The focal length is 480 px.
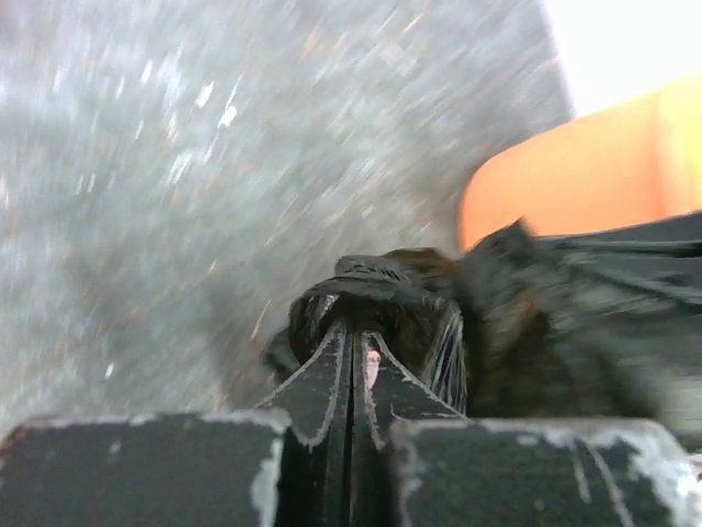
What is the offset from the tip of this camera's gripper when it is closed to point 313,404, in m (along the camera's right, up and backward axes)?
(-0.007, -0.005, 0.069)

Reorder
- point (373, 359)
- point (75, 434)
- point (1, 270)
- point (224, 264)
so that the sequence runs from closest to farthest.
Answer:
point (75, 434) < point (373, 359) < point (1, 270) < point (224, 264)

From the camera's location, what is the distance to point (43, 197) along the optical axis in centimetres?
31.8

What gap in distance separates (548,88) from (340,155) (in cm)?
42.5

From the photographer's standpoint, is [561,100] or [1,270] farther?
[561,100]

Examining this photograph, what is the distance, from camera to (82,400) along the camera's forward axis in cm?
31.6

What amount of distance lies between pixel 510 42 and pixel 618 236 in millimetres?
530

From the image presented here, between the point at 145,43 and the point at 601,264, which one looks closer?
the point at 601,264

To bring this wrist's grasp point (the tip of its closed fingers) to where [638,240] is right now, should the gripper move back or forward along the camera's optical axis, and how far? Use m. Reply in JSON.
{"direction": "forward", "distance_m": 0.083}

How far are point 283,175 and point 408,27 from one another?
25.9 cm

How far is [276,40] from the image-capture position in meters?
0.44

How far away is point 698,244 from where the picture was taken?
214 millimetres

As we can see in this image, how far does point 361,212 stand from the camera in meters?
0.47

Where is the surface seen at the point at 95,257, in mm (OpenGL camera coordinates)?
(-177, 4, -331)

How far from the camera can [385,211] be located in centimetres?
49.1

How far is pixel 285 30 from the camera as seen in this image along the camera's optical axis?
0.45 m

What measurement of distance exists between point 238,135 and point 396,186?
0.18 meters

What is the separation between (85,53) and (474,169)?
0.42 meters

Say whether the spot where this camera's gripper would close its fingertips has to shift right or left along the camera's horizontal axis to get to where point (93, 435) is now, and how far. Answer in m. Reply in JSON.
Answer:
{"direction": "left", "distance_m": 0.019}

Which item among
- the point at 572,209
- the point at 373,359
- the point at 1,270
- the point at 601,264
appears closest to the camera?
the point at 373,359

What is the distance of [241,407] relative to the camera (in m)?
0.38

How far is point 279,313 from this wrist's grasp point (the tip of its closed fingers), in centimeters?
26.6

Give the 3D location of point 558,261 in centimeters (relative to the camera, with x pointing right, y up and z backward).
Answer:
(10.8, 0.1, -24.4)

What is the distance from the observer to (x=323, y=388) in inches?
3.48

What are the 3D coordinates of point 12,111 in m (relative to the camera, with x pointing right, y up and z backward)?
(-0.223, 0.100, -0.313)

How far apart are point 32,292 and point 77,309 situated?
0.03m
